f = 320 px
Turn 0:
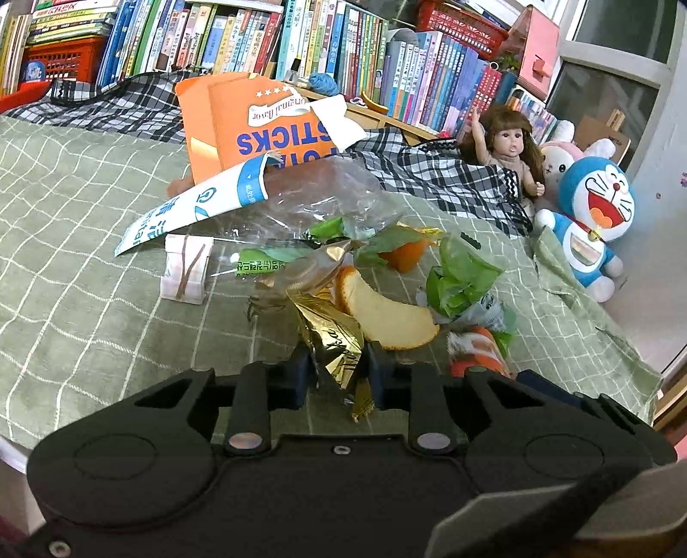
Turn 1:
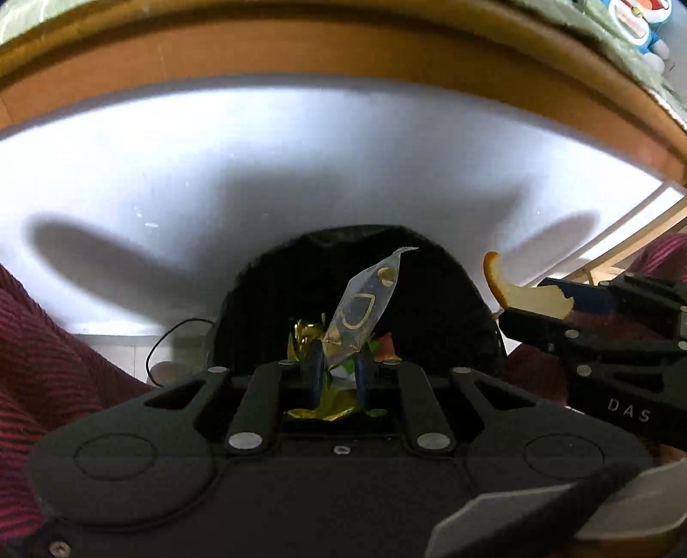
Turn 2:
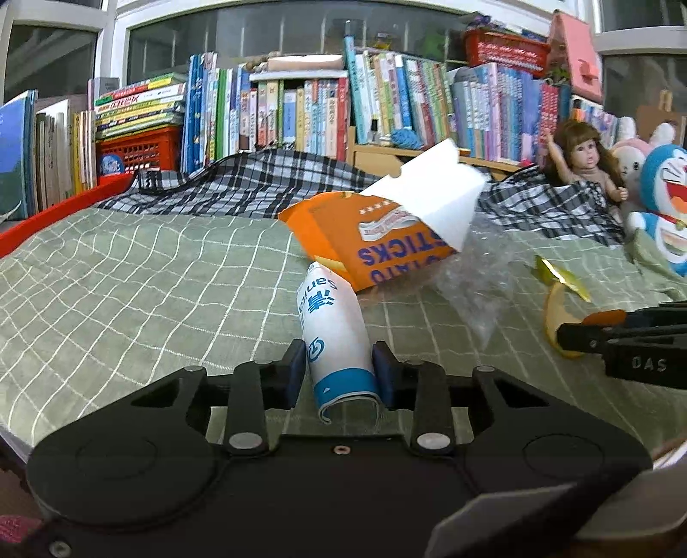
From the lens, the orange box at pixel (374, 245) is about 21 centimetres away.
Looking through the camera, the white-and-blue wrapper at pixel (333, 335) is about 14 centimetres away.
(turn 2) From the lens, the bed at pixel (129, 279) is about 25 centimetres away.
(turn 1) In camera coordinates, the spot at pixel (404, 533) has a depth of 4 centimetres.
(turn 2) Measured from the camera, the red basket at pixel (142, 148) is 56 centimetres away.
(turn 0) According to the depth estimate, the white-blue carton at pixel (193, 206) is 16 centimetres from the camera.
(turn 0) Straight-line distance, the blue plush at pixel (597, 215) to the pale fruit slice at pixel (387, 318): 48 centimetres.
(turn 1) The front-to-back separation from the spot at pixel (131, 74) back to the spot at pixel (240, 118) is 7 centimetres.
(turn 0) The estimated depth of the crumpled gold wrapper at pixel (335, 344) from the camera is 13 centimetres.
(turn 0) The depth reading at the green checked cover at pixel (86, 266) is 15 centimetres.
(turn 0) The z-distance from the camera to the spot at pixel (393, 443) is 6 centimetres.
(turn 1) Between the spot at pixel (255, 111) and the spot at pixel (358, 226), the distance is 17 centimetres.
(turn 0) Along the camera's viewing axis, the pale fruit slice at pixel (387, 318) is 19 centimetres out.
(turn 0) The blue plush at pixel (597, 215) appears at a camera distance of 41 centimetres.
